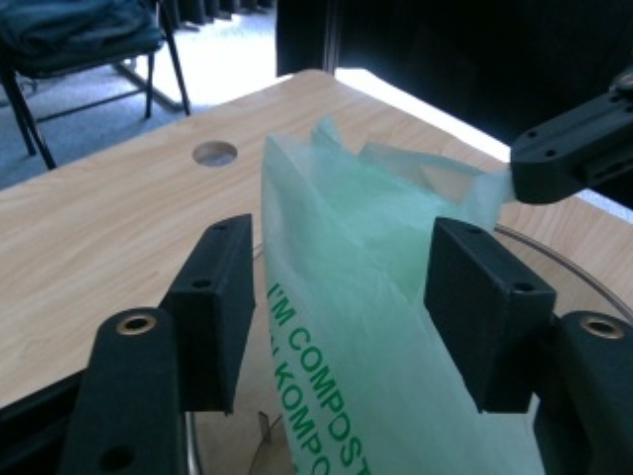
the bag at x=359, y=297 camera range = 13.7 cm
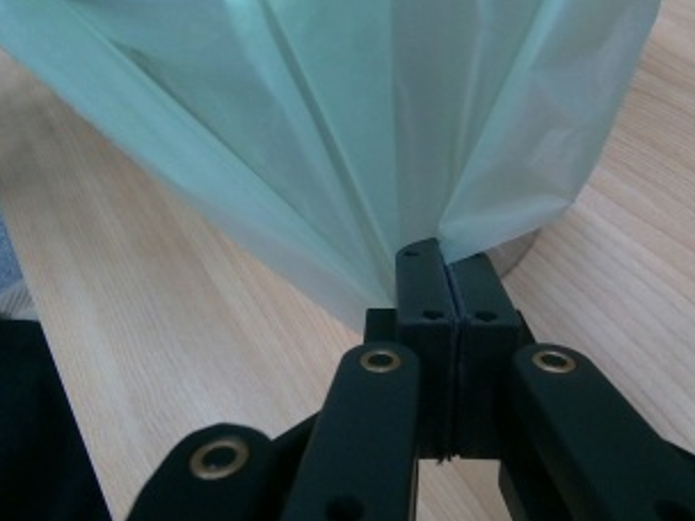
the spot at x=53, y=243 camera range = 27.8 cm
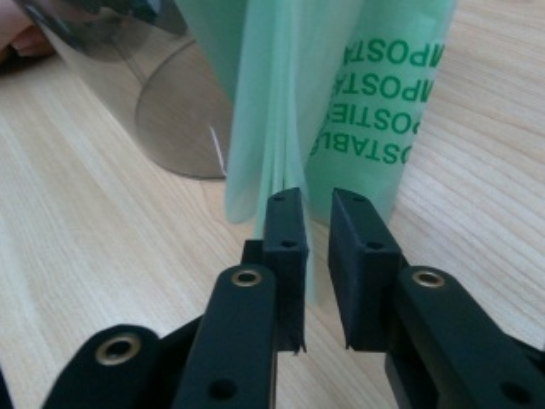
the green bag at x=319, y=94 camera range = 12.6 cm
